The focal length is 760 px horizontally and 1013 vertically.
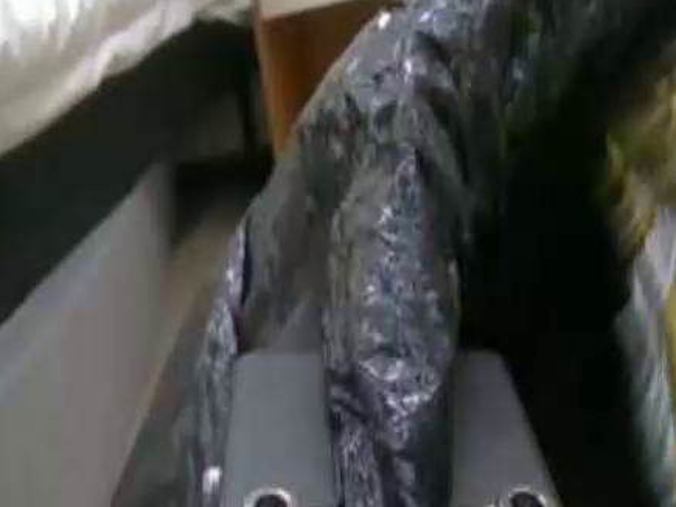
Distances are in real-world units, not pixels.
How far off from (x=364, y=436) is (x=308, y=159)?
0.05m

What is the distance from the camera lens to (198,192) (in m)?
1.59

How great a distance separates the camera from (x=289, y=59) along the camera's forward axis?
131.6 centimetres

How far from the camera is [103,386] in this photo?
0.78 m

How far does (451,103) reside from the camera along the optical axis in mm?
124

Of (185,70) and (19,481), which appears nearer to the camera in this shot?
(19,481)

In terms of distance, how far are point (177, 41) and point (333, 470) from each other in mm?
1081

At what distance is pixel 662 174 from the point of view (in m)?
0.16

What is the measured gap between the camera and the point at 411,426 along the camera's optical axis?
0.10 meters

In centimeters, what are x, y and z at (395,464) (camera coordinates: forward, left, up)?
(9.4, -0.7, -2.0)

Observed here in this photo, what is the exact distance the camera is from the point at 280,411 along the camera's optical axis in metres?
0.11

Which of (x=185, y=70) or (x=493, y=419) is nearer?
(x=493, y=419)

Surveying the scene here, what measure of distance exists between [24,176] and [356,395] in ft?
2.19

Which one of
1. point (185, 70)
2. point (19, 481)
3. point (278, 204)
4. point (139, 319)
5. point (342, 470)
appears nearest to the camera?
point (342, 470)

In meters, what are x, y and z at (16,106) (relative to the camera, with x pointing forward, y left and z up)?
(0.622, 0.267, 0.091)

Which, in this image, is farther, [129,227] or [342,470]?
[129,227]

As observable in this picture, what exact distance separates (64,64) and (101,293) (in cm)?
20.0

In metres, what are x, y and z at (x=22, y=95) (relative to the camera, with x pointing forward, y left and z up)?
(0.625, 0.263, 0.098)

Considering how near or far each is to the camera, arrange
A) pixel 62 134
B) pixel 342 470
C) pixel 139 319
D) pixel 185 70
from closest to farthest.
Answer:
pixel 342 470 < pixel 62 134 < pixel 139 319 < pixel 185 70

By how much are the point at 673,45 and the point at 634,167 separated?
2.0 centimetres

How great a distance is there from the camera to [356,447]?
0.10 meters

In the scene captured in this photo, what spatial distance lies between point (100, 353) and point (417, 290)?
732mm

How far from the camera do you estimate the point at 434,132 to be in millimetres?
120
